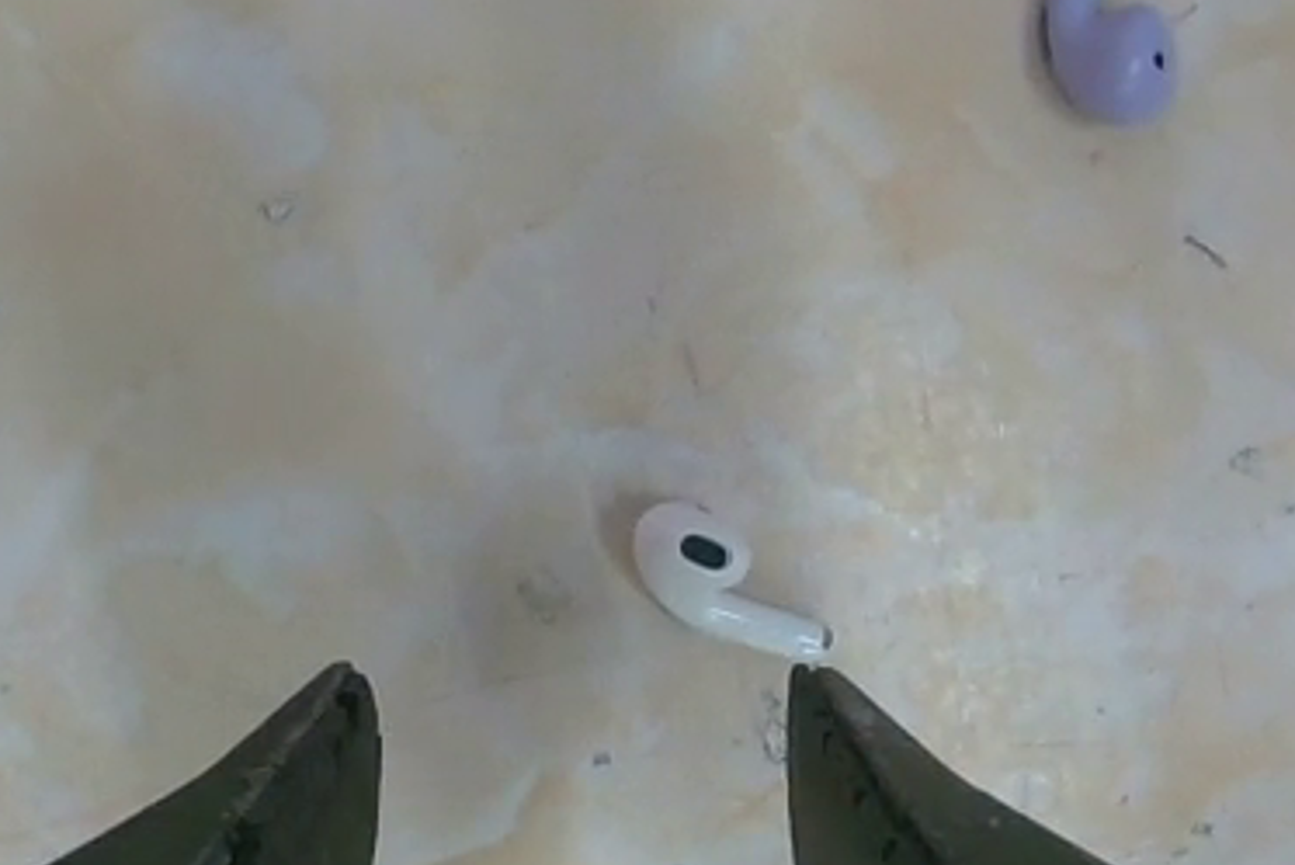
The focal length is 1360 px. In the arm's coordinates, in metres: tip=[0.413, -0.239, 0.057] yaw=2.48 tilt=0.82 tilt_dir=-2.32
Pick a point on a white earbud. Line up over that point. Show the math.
White earbud: pixel (716, 574)
Spot straight below the gripper: (562, 654)
Error right in the image ≈ 0.021 m
Error up in the image ≈ 0.010 m
Image right, in the arm's axes = (cos(yaw), sin(yaw)) = (cos(2.48), sin(2.48)) = (-0.789, 0.614)
Image up, in the arm's axes = (-sin(yaw), cos(yaw)) = (-0.614, -0.789)
Move = error right × image right + error up × image up = 0.021 × (-0.789, 0.614) + 0.010 × (-0.614, -0.789) = (-0.023, 0.005) m
Target = tip + move = (0.413, -0.239) + (-0.023, 0.005) = (0.390, -0.234) m
Length of the move = √((-0.023)² + 0.005²) = 0.024 m
Lined up already (within 0.02 m)? 0.024 ≥ 0.02, so no
